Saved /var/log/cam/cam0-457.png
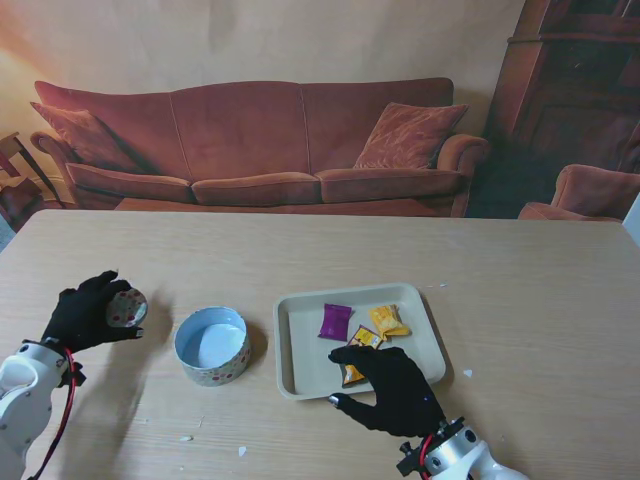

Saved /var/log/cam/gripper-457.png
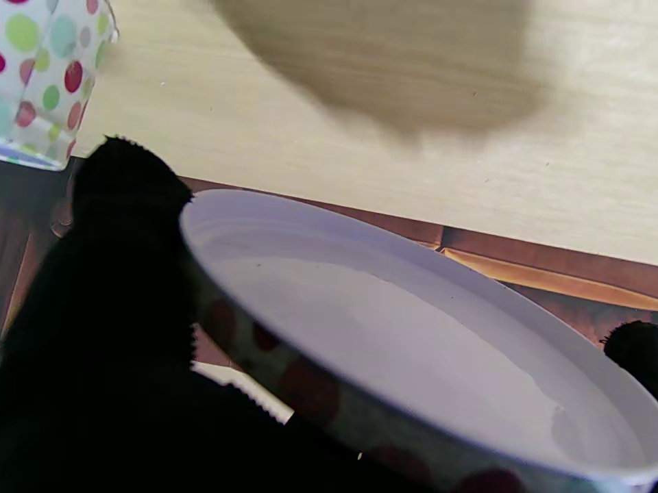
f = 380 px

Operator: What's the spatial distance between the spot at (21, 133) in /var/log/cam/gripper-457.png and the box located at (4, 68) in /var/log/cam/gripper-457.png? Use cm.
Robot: 2.1 cm
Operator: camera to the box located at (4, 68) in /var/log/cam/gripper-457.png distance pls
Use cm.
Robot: 12.6 cm
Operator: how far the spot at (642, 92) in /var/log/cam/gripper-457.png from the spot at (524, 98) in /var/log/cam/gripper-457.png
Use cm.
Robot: 3.9 cm
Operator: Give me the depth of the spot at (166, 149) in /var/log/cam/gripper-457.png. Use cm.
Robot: 46.4 cm
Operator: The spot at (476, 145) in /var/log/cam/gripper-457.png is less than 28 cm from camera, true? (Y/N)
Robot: Y
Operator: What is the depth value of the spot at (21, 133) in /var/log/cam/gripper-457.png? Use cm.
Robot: 13.8 cm
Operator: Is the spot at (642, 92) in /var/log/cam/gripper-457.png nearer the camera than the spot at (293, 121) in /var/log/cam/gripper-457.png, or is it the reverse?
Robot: the spot at (642, 92) in /var/log/cam/gripper-457.png
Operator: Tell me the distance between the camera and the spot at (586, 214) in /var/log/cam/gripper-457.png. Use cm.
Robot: 27.8 cm
